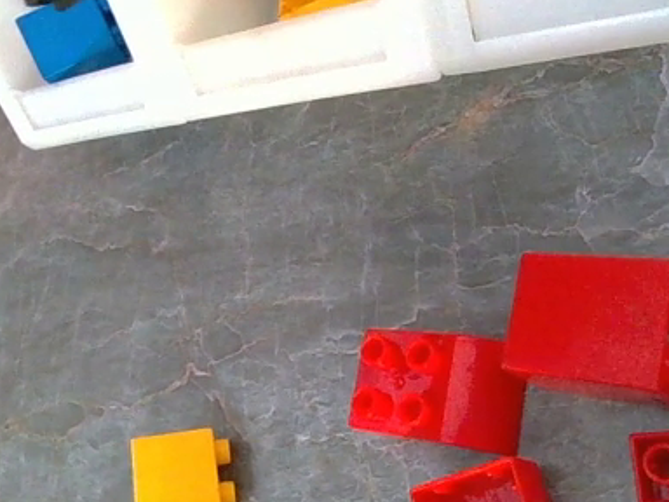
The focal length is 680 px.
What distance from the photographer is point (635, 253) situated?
19.4cm

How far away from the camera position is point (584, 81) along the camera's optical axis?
0.222 meters

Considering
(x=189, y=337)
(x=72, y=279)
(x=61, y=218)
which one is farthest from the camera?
(x=61, y=218)

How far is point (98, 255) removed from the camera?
34.5cm

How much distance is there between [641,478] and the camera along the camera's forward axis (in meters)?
0.156

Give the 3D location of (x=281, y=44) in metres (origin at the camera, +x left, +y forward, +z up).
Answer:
(0.019, 0.245, 0.072)

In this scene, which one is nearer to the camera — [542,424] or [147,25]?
[542,424]

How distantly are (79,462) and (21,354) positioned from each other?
0.275 feet

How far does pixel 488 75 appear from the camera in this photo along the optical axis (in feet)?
0.801

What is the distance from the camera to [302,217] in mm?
274

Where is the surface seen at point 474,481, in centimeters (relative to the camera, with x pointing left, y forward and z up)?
(-3.8, 17.8, -6.2)

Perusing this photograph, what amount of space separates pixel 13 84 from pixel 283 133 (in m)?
0.160

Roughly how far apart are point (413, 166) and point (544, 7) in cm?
7.5

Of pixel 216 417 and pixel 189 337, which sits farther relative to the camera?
pixel 189 337

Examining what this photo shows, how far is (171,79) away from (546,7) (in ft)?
0.500

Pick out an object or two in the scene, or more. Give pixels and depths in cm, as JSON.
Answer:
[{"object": "table", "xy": [312, 230], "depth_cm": 26.8}]

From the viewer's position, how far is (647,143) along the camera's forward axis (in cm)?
20.3

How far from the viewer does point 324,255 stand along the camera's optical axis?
0.260m
